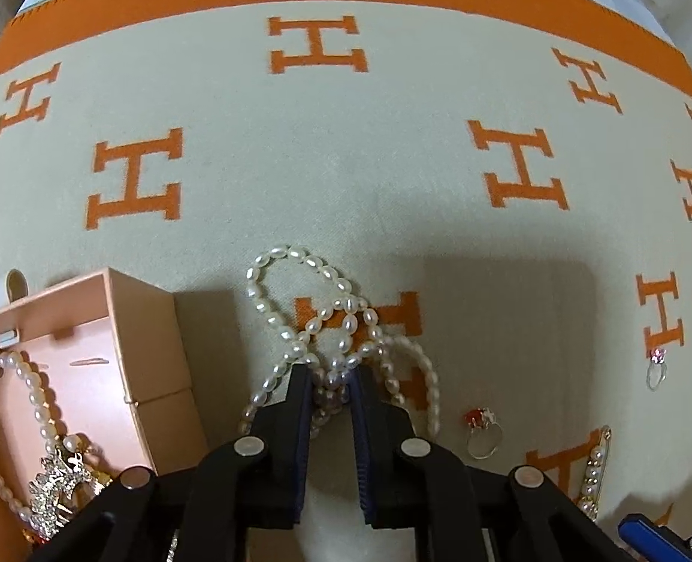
### I'm trying to figure out if the pink jewelry box @ (147,346) or the orange-and-cream blanket @ (327,165) is closer to the camera. Which?
The pink jewelry box

### I'm trying to figure out if the spot at pixel (400,148) or the spot at pixel (384,414) is closer to the camera. Which?
The spot at pixel (384,414)

### I'm trying to figure out if the spot at pixel (474,62) or the spot at pixel (307,355) is closer to the camera. Which?
The spot at pixel (307,355)

### Can you tell how far the spot at pixel (401,298) is from the camera? [cm]
13.6 centimeters

### Tell me how far into the scene the spot at pixel (445,281) sits, measured from the camera. [cm]
13.9 centimeters

